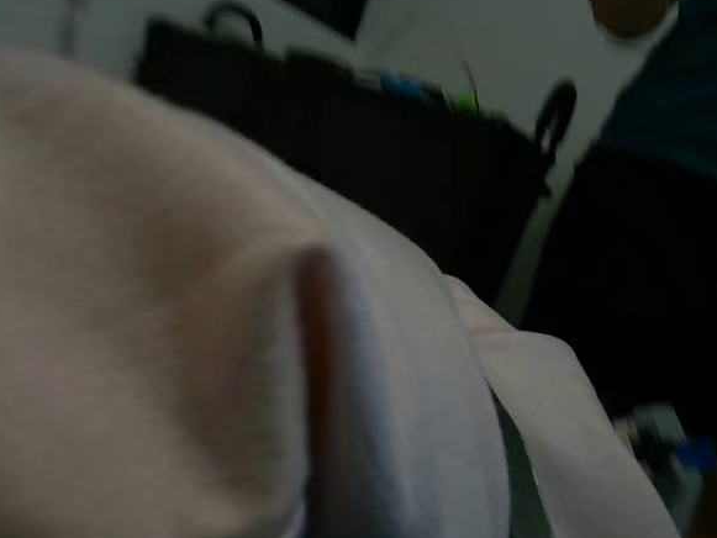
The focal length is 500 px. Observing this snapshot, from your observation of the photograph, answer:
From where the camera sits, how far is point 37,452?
0.054 metres

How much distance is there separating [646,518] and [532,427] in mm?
25

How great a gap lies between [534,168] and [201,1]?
71.4 cm

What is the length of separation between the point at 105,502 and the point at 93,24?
38.08 inches

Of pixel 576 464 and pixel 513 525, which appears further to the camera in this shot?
pixel 576 464

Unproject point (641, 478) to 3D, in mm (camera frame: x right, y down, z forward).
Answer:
(55, 40, 96)

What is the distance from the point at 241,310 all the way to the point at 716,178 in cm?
71.7

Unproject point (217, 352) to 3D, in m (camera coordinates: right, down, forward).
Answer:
(-0.017, 0.010, 0.062)

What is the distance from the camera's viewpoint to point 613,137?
2.384 ft

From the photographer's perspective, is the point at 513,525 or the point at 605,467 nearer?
the point at 513,525

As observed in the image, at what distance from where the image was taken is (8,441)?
0.176ft

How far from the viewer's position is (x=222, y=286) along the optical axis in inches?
2.42

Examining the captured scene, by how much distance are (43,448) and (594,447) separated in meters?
0.088

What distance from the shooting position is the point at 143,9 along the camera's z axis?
88.2cm

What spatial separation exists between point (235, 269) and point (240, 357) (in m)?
0.011

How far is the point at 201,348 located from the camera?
0.204 feet

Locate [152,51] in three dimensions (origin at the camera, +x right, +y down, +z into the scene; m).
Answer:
(-0.368, -0.390, 0.909)

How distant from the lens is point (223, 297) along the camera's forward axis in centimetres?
6.1

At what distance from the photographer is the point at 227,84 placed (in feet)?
2.746

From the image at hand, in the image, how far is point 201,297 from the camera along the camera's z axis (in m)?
0.063
